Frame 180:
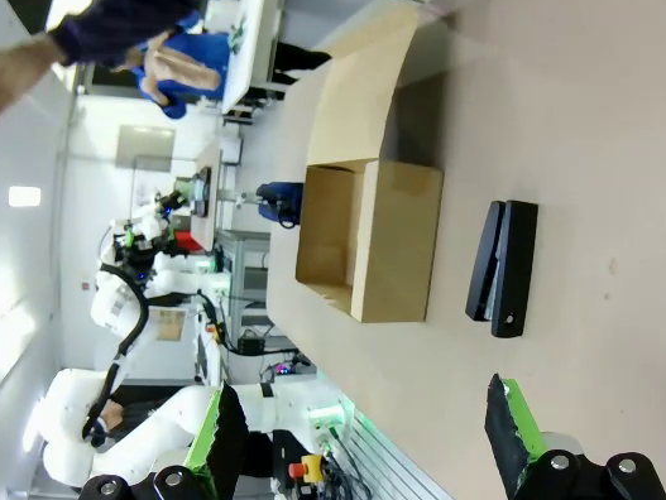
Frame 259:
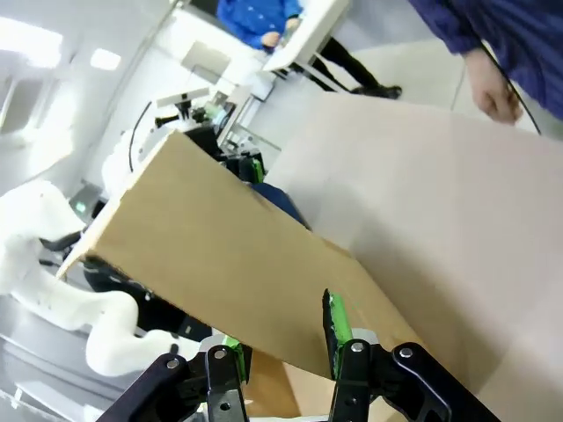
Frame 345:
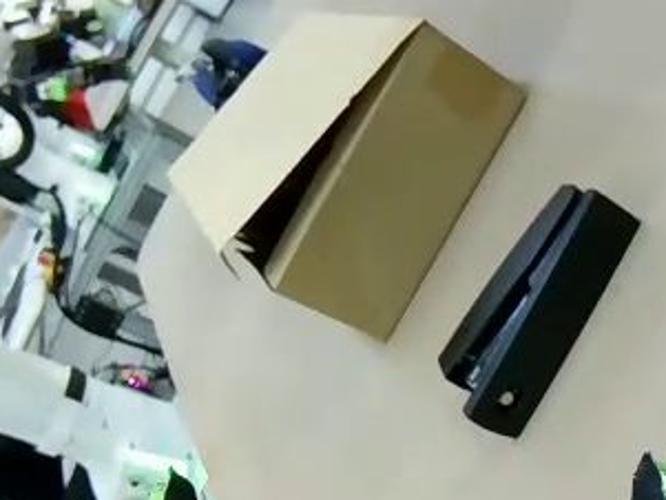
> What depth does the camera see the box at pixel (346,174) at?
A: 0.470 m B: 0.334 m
A
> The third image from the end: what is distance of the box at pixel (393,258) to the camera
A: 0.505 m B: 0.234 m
A
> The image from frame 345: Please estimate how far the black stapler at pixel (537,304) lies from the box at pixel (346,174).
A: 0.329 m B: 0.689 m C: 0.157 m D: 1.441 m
C
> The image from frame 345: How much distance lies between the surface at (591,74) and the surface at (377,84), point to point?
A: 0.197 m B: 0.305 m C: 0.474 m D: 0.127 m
D
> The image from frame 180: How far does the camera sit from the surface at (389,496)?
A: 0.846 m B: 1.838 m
A
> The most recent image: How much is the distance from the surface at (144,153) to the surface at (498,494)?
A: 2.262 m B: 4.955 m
A
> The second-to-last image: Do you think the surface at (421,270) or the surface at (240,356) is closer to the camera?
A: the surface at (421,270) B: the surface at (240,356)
B
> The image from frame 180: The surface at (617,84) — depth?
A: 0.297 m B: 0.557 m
A
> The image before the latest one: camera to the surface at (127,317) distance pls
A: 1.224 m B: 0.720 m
B
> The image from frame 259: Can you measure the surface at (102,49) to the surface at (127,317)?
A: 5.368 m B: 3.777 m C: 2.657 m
B
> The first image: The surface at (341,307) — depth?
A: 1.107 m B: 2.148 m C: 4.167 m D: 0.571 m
D
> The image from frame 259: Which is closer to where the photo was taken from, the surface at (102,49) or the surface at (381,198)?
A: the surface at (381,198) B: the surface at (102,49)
A
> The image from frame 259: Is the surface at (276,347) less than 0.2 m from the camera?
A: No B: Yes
B
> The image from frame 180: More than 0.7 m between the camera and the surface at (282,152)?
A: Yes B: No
A
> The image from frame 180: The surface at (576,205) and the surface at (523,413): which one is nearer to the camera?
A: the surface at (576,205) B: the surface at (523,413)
B
